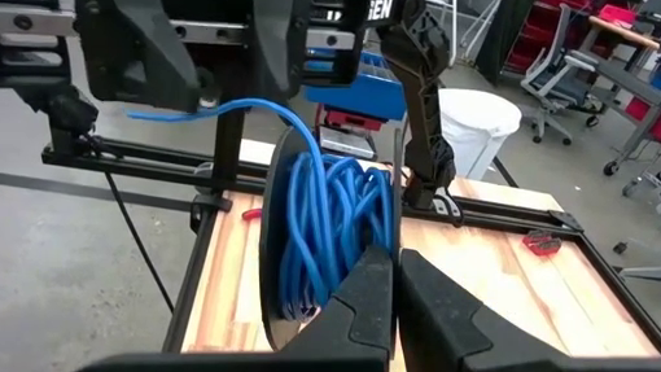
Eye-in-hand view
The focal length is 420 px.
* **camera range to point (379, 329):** 6 cm
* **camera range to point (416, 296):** 8 cm
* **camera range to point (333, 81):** 26 cm
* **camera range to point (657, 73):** 311 cm
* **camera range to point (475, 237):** 79 cm
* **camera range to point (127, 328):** 132 cm
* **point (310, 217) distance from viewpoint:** 12 cm
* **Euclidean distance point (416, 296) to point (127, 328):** 146 cm
